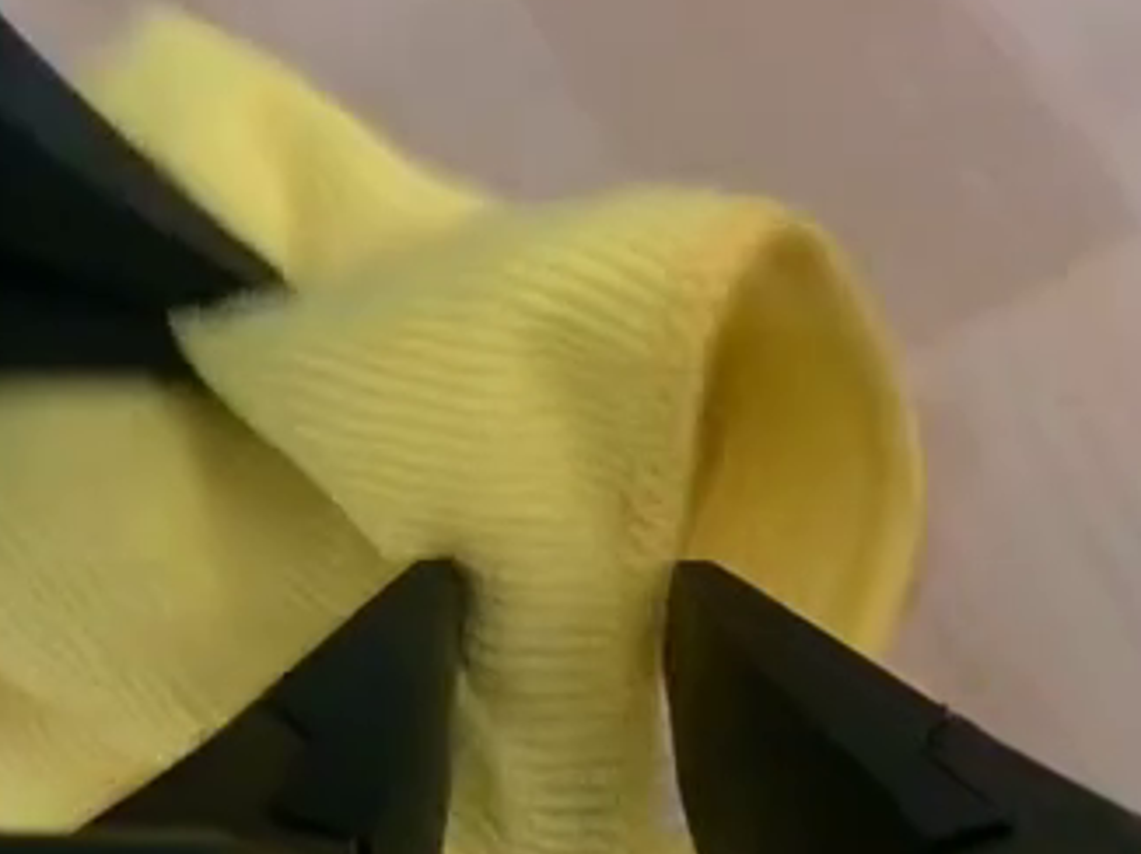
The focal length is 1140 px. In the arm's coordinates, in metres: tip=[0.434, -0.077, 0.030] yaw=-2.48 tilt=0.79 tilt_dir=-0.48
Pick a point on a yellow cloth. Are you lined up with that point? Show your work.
Yellow cloth: at (558, 393)
Going straight down, the gripper lands at: (565, 612)
Offset right in the image ≈ 0.003 m
Offset up in the image ≈ 0.018 m
Image right, in the arm's axes = (cos(yaw), sin(yaw)) = (cos(-2.48), sin(-2.48)) = (-0.789, -0.614)
Image up, in the arm's axes = (-sin(yaw), cos(yaw)) = (0.614, -0.789)
Move = offset right × image right + offset up × image up = 0.003 × (-0.789, -0.614) + 0.018 × (0.614, -0.789) = (0.009, -0.016) m
Target = tip + move = (0.434, -0.077) + (0.009, -0.016) = (0.443, -0.093) m
Length of the move = √(0.009² + (-0.016)²) = 0.018 m
Lined up (within 0.02 m)? 0.018 < 0.02, so yes
